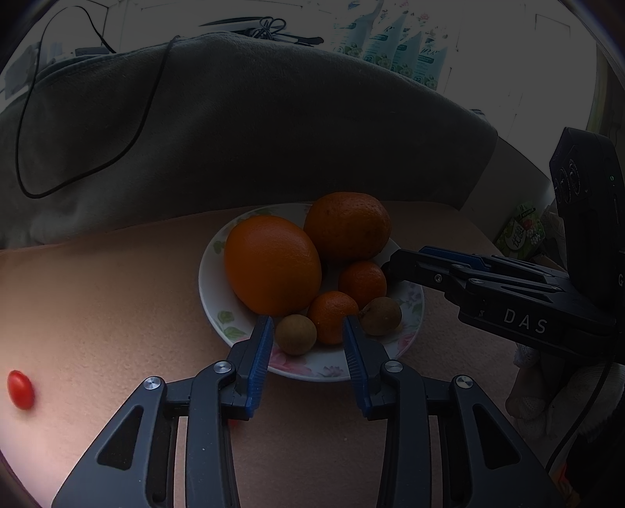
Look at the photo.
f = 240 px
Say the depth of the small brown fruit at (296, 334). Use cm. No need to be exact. ~14 centimetres
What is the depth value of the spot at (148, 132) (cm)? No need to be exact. ~15 centimetres
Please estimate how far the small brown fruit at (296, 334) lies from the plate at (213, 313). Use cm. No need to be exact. ~5 centimetres
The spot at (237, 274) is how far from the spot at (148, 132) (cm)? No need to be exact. ~15 centimetres
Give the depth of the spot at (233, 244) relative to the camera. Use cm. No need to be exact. ~15 centimetres
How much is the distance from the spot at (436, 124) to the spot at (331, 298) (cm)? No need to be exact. ~27 centimetres
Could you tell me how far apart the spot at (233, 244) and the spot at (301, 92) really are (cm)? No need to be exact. ~15 centimetres
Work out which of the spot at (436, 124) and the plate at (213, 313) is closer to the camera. The plate at (213, 313)
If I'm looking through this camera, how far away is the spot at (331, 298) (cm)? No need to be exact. ~16 centimetres
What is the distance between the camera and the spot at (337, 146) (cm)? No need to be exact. ~23 centimetres
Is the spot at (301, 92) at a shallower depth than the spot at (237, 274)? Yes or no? No
